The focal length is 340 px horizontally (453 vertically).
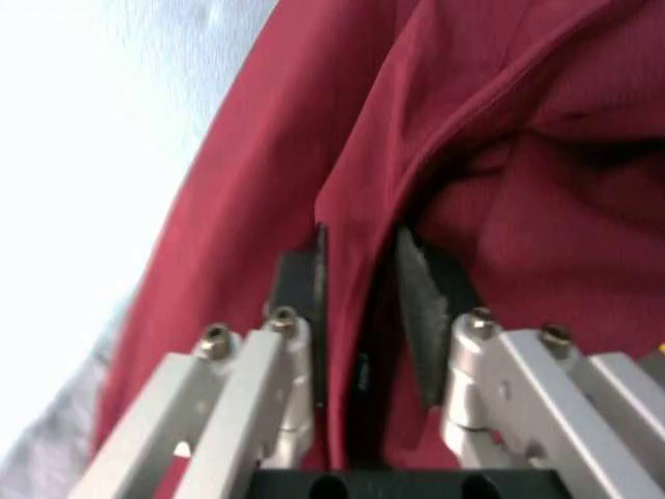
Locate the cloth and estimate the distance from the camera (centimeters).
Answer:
(312, 125), 15.8 centimeters

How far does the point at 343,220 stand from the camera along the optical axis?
14.7 cm

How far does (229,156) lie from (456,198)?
0.110 meters

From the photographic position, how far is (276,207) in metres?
0.160

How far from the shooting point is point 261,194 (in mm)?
158

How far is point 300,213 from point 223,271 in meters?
0.042

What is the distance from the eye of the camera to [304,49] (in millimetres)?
154

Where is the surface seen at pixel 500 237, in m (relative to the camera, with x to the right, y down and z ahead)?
(0.068, -0.004, 0.134)

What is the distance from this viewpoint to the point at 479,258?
5.43 inches

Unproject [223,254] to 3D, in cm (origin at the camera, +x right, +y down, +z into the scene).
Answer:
(-5.0, 0.1, 15.8)

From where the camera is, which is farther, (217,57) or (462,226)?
(217,57)

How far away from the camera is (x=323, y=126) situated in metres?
0.160

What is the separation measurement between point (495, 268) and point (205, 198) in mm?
140

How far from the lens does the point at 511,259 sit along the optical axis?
13.2cm

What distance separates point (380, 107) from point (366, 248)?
47 millimetres

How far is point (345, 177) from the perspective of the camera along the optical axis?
0.490ft
